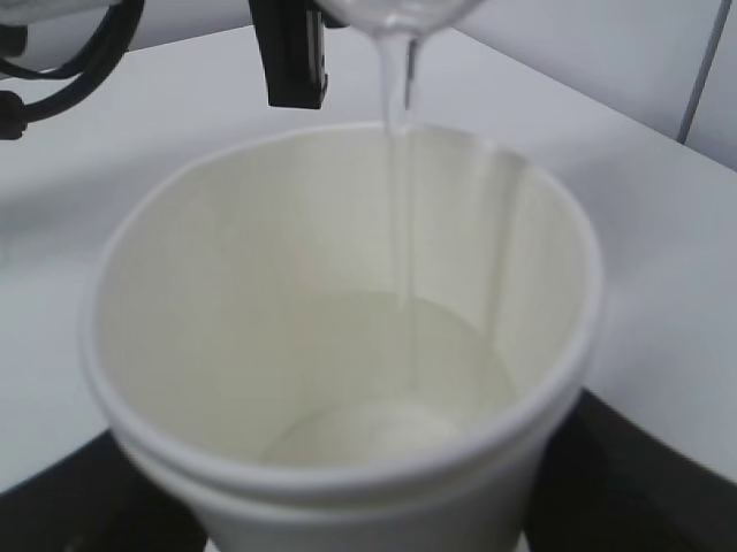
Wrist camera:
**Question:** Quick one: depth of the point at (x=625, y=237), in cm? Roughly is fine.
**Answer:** Depth: 32 centimetres.

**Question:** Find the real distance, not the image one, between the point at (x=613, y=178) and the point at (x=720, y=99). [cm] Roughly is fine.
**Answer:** Estimated: 9 centimetres.

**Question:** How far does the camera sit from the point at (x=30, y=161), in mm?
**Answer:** The camera is 456 millimetres from the point at (x=30, y=161).

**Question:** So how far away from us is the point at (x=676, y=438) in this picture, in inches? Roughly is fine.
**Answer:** Around 9 inches.

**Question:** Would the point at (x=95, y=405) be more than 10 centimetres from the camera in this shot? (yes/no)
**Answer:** Yes.

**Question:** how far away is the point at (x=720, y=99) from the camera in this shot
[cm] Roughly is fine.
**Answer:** 37 centimetres from the camera.

